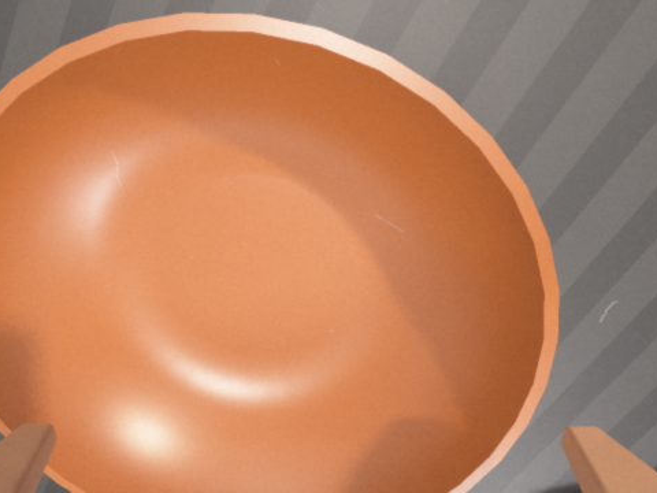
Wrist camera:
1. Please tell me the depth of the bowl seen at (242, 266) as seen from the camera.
17.5 centimeters or so.
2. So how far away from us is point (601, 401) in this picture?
Point (601, 401) sits about 19.6 centimeters away.
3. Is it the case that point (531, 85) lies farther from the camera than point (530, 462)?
nope
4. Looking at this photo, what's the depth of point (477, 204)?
Maybe 14.2 centimeters.
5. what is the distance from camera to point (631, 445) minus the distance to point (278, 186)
4.0 centimeters.
